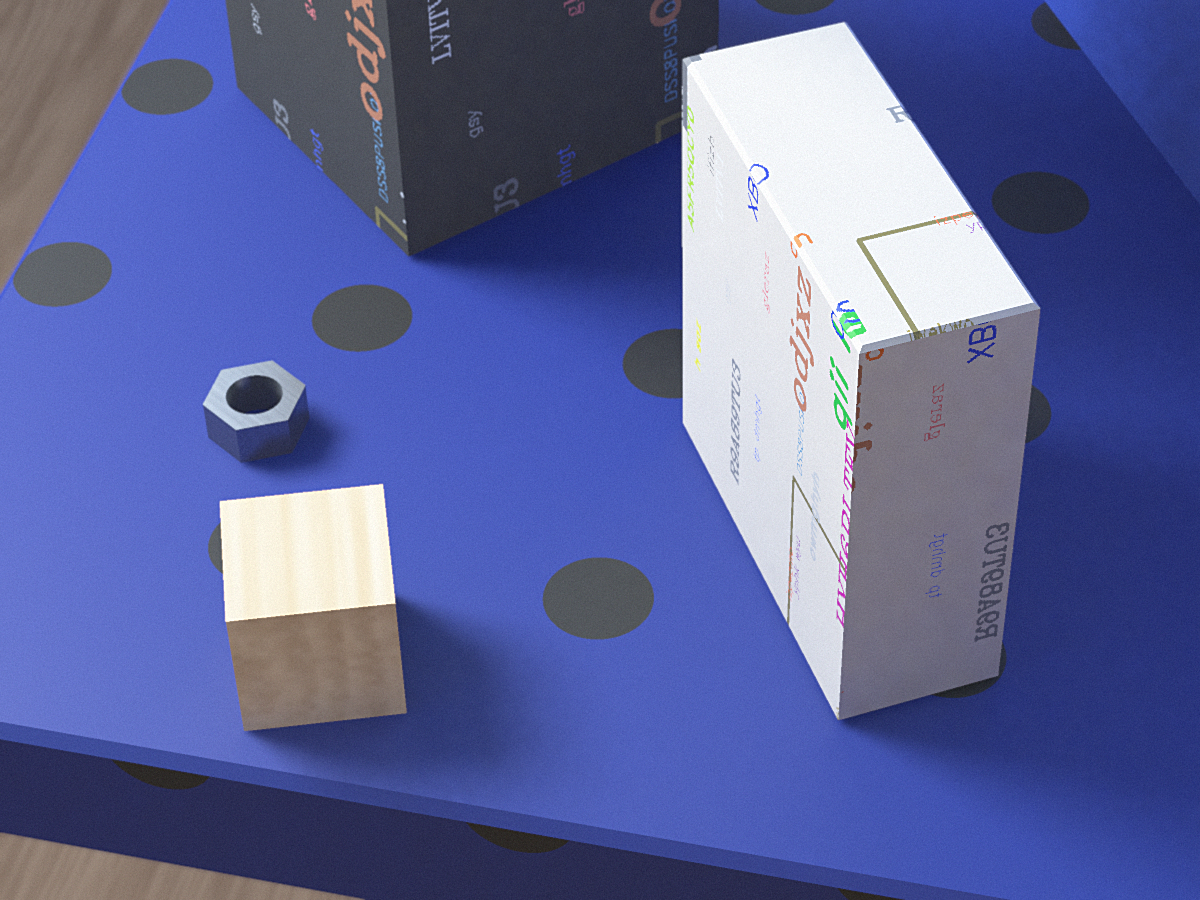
| d(the box seen at (852, 366), the nut seen at (252, 395)) (cm) | 14 |
| the surface at (1016, 257) depth value (cm) | 55 |
| the block seen at (311, 607) z distance from camera (cm) | 45 |
| farther from viewpoint the box seen at (852, 366) vs the surface at (21, 648) | surface at (21, 648) |
